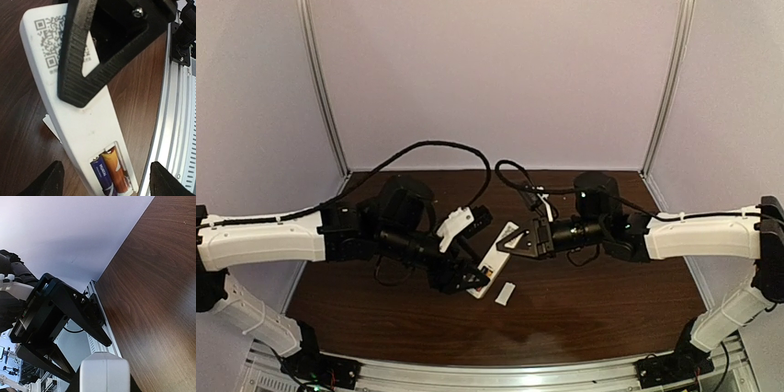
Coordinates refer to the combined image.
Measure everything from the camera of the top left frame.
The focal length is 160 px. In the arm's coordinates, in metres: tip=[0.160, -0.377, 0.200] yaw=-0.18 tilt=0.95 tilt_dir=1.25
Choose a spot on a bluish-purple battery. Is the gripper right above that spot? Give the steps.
Bluish-purple battery: pixel (100, 172)
Where the gripper would land: (106, 169)
Offset right in the picture ≈ -0.004 m
Offset up in the picture ≈ -0.002 m
Picture right, in the arm's axes = (cos(yaw), sin(yaw)) = (cos(-0.18), sin(-0.18)) = (0.984, -0.179)
Picture up, in the arm's axes = (-sin(yaw), cos(yaw)) = (0.179, 0.984)
Move = offset right · picture right + offset up · picture up = -0.004 · (0.984, -0.179) + (-0.002) · (0.179, 0.984) = (-0.004, -0.001) m
Goal = tip + move = (0.160, -0.377) + (-0.004, -0.001) = (0.156, -0.378) m
Distance to move = √((-0.004)² + (-0.001)²) = 0.004 m
Lined up (within 0.02 m)? 0.004 < 0.02, so yes
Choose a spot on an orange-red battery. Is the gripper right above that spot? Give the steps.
Orange-red battery: pixel (115, 164)
Where the gripper would land: (106, 169)
Offset right in the picture ≈ 0.007 m
Offset up in the picture ≈ 0.003 m
Picture right, in the arm's axes = (cos(yaw), sin(yaw)) = (cos(-0.18), sin(-0.18)) = (0.984, -0.179)
Picture up, in the arm's axes = (-sin(yaw), cos(yaw)) = (0.179, 0.984)
Move = offset right · picture right + offset up · picture up = 0.007 · (0.984, -0.179) + 0.003 · (0.179, 0.984) = (0.007, 0.002) m
Goal = tip + move = (0.160, -0.377) + (0.007, 0.002) = (0.167, -0.375) m
Distance to move = √(0.007² + 0.002²) = 0.007 m
Lined up (within 0.02 m)? 0.007 < 0.02, so yes
